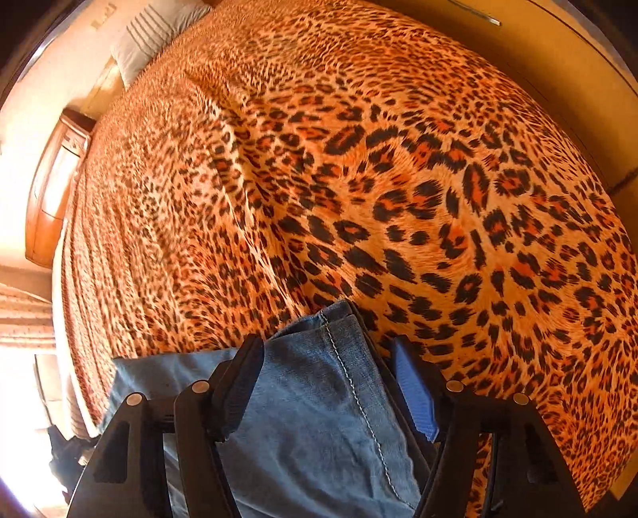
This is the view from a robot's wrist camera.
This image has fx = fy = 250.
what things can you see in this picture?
there's a leopard-print bed cover, a piece of blue denim, a striped pillow, some wooden furniture, a curtain and the gripper's two jaws.
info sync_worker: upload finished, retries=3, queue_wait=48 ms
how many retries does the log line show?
3 retries
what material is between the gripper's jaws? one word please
denim
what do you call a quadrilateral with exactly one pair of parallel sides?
it's called a trapezoid, or a trapezium in british english.
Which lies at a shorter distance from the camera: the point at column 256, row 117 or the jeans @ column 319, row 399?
The jeans @ column 319, row 399
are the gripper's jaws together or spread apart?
spread apart
